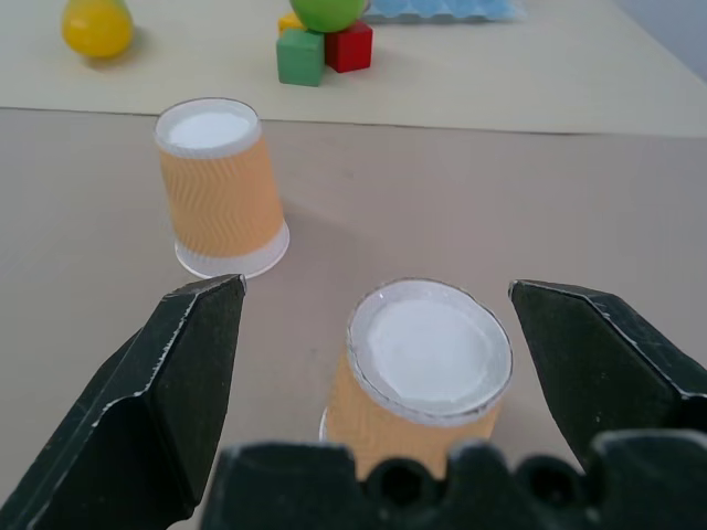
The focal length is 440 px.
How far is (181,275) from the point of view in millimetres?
278

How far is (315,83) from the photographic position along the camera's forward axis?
44.8 cm

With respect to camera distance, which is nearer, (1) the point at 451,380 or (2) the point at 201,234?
(1) the point at 451,380

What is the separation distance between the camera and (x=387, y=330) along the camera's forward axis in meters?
0.15

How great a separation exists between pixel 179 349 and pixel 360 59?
46.8cm

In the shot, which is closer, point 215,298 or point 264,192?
point 215,298

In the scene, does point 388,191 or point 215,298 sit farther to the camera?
point 388,191

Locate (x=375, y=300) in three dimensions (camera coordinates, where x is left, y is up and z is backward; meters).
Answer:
(-0.010, -0.013, -0.157)

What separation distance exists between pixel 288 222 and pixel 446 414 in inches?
8.43

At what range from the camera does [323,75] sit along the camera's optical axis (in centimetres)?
48.2

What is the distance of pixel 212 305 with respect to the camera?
0.259ft

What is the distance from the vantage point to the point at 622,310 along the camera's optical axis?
7.3 centimetres

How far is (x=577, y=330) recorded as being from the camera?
3.05 inches

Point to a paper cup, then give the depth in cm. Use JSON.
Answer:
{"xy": [419, 381], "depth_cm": 13.7}

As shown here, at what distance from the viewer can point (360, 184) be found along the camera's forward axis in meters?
0.35

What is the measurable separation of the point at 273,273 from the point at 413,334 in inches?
6.05

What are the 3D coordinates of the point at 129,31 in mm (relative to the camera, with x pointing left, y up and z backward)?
(233, 250, -461)

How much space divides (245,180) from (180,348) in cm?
18.5
